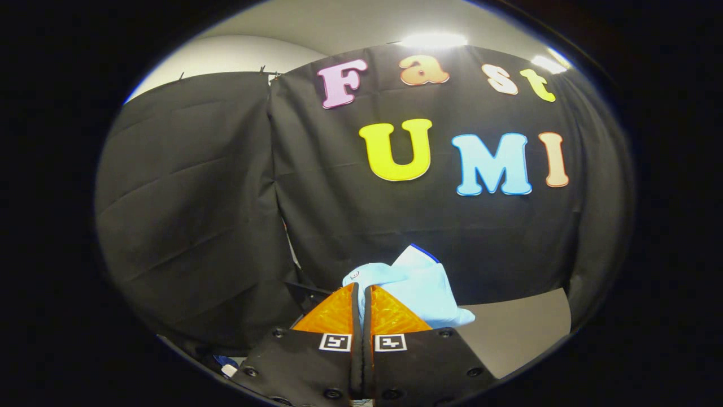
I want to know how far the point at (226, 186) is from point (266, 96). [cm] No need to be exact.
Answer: 62 centimeters
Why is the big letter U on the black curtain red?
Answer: It isn't red; it's yellow.
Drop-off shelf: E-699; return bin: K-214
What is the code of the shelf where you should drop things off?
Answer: The drop-off shelf is E-699.
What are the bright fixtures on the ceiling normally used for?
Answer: They are normally used to light up the room.
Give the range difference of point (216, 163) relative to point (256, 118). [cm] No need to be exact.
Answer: -12 centimeters
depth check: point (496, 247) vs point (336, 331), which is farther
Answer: point (496, 247)
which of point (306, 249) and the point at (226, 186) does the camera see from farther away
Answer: point (306, 249)
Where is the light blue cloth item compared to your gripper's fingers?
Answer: The light blue cloth item is right at the tips of my gripper's orange fingers.
